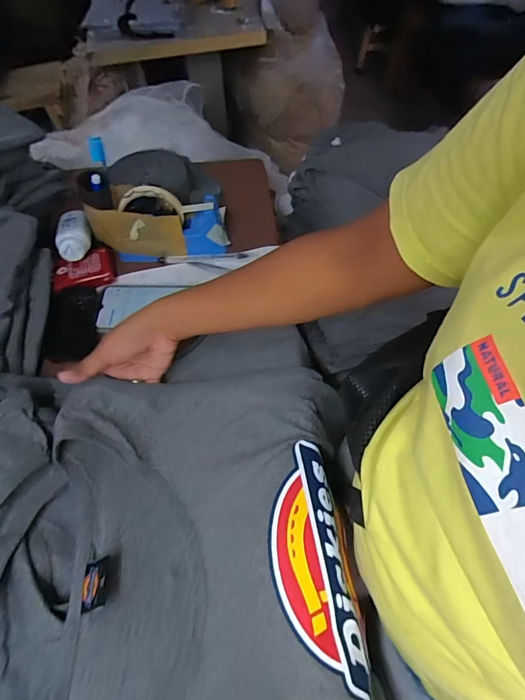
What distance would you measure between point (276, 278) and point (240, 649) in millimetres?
333

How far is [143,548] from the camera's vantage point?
38.6 cm

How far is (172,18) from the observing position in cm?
108.6

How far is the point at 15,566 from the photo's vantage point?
0.370m

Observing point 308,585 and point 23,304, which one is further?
point 23,304

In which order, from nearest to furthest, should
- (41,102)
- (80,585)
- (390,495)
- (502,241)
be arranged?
(502,241) < (390,495) < (80,585) < (41,102)

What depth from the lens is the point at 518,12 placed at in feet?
4.981

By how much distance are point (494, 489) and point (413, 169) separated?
0.719ft

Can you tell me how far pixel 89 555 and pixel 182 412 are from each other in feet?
0.547

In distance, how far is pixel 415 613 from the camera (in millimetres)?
270

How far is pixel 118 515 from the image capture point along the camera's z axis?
0.402m

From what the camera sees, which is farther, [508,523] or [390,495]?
[390,495]

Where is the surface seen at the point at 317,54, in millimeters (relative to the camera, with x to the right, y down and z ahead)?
(157, -835, 1113)

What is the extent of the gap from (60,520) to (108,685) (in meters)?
0.156

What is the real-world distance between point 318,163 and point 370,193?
0.375 feet

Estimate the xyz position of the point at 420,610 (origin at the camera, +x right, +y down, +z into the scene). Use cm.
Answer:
(10.6, 17.5, 26.4)

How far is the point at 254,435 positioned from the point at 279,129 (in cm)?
116.5

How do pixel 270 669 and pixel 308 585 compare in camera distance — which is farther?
pixel 308 585

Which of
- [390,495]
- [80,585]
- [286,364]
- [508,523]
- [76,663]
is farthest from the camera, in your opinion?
[286,364]

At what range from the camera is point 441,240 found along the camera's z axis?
26.4 cm

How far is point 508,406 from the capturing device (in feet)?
0.599

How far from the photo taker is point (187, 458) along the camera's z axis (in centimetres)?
43.5

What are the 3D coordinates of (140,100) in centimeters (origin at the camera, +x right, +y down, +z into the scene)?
(-27.1, -55.7, 87.7)
